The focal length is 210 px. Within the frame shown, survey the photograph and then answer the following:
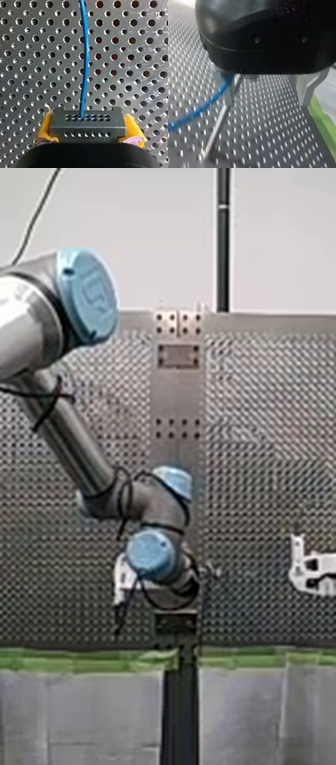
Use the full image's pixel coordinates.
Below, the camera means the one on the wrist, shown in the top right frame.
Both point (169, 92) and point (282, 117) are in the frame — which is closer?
point (169, 92)

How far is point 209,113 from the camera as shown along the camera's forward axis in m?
0.300

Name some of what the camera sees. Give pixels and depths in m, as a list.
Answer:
- thin post (218, 127): 0.222 m

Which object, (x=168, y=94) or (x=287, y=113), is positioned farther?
(x=287, y=113)

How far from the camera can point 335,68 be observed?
912 mm

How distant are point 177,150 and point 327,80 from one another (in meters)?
0.596

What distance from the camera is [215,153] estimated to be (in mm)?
242

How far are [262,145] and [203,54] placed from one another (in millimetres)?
261

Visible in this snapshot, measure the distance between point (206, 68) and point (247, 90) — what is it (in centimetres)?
8.9

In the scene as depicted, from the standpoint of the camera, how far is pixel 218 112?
310mm

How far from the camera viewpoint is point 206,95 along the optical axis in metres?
0.334

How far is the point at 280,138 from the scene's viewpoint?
12.52 inches

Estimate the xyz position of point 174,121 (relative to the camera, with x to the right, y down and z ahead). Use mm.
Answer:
(-95, 46, 260)

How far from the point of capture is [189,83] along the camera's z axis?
13.62 inches

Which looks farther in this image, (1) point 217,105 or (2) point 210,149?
(1) point 217,105

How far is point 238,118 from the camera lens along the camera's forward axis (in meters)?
0.320

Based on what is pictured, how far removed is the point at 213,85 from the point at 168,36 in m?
0.187

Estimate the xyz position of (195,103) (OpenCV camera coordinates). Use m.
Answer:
(-0.082, 0.028, 0.308)
